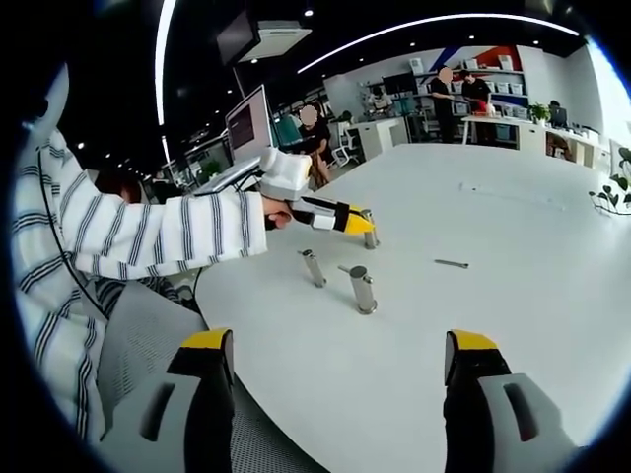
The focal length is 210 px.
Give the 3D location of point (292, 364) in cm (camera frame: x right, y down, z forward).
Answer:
(-4.3, 14.4, 21.3)

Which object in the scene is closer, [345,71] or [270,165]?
[270,165]

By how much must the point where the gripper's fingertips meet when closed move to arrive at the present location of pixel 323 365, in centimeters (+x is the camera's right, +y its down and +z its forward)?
(-1.0, 7.6, 7.8)

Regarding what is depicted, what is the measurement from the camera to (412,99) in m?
3.45

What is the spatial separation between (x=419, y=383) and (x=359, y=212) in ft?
0.86

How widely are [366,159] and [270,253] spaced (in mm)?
3539

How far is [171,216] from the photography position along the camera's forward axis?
0.767 ft

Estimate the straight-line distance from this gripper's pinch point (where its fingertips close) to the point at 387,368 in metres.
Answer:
0.10

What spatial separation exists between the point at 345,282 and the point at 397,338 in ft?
0.40

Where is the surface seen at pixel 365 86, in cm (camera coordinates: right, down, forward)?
(98.5, -422.5, 449.2)

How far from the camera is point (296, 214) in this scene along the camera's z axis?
30.1 cm

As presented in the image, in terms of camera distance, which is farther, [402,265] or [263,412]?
[402,265]

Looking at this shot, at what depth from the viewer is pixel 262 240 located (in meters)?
0.31

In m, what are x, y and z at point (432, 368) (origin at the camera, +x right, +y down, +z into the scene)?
(0.103, 0.126, 0.162)

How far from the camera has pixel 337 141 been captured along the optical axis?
261.6 cm

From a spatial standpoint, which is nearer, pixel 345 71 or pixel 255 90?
pixel 255 90

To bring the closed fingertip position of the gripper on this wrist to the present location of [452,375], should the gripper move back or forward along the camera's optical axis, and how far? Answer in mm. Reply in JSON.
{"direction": "back", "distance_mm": 56}

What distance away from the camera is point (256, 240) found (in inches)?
11.95

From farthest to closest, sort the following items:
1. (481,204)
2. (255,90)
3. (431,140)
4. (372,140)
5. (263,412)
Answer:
(431,140), (372,140), (255,90), (481,204), (263,412)

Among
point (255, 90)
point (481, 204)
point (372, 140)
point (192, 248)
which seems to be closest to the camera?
point (192, 248)

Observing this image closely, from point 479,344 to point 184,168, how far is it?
541.5 cm

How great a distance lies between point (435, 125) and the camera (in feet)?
11.51

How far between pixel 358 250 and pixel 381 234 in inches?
2.33

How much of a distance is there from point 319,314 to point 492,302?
0.23 m

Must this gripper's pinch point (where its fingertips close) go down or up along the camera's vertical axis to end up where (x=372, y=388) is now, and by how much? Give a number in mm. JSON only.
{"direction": "down", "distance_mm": 83}

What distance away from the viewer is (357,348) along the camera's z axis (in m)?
0.21

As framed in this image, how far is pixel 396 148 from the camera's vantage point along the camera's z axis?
96.6 cm
